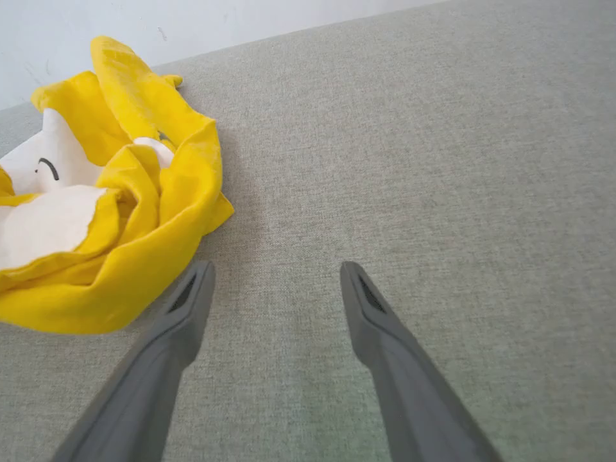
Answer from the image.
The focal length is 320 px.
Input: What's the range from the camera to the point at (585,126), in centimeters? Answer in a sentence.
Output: Looking through the camera, the point at (585,126) is about 17.7 cm away.
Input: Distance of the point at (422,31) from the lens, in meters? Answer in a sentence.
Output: From where the picture was taken, the point at (422,31) is about 0.282 m away.
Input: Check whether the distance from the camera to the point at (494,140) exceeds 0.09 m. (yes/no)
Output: yes
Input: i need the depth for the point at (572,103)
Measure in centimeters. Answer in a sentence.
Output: In this image, the depth of the point at (572,103) is roughly 19.1 cm.
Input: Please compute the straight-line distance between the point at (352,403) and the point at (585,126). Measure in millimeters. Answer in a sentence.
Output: The actual distance between the point at (352,403) and the point at (585,126) is close to 187 mm.
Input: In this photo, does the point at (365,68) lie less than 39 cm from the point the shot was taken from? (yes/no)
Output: yes
